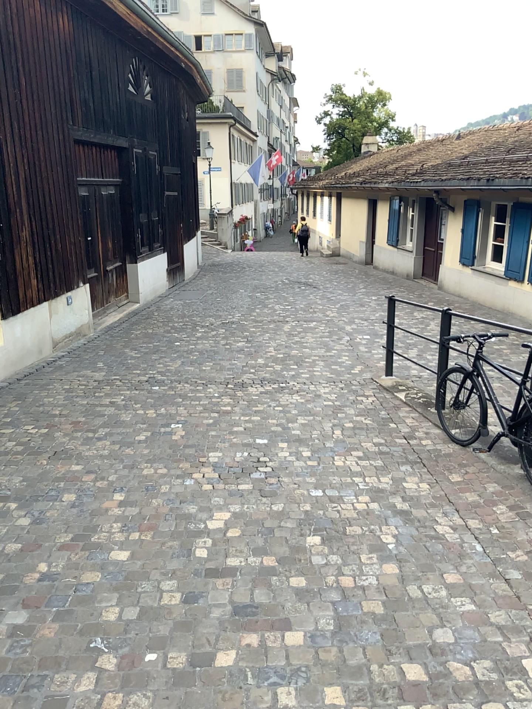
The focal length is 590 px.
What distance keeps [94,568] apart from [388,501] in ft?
5.93

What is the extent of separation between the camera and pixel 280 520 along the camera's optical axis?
3482 millimetres

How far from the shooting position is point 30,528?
338 centimetres

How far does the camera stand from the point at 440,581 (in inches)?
112

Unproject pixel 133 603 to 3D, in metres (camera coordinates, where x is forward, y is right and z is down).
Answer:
(2.69, -0.60, 1.17)

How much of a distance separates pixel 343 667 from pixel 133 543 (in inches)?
55.4

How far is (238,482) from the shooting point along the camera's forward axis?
13.2 feet

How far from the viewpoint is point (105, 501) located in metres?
3.72

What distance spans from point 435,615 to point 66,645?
1568 millimetres

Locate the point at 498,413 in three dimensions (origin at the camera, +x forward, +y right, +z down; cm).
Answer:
(464, 184, 52)

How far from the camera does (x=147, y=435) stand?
4906 millimetres

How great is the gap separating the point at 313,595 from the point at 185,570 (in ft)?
2.16

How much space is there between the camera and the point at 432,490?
388 centimetres

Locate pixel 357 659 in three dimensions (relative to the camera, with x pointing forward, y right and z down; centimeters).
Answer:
(232, 36, 123)

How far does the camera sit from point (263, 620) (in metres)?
2.57

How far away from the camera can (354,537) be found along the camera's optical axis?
129 inches
